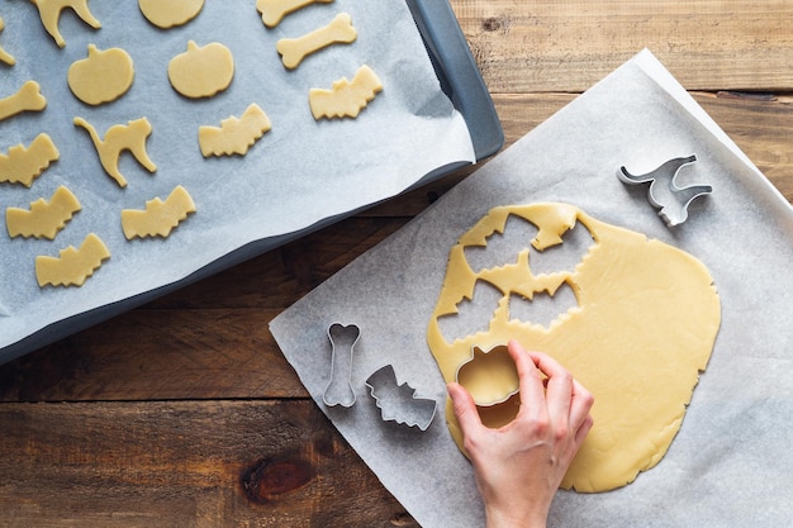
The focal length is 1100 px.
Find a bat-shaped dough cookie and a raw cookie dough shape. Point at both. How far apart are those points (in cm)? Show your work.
Bat-shaped dough cookie: pixel (72, 264), depth ≈ 89.8 cm
Raw cookie dough shape: pixel (599, 336), depth ≈ 92.8 cm
Offset across the image ≈ 44.0 cm
Depth offset = 92.8 - 89.8 = 3.0 cm
Straight-line distance = sqrt(offset across the image^2 + depth offset^2) = sqrt(44.0^2 + 3.0^2) = 44.1 cm
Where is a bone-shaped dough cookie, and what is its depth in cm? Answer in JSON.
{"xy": [316, 41], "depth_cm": 89.4}
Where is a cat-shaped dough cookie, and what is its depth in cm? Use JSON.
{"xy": [120, 144], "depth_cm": 89.6}
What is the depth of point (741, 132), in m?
0.934
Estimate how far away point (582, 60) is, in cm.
93.4
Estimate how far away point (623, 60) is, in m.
0.936
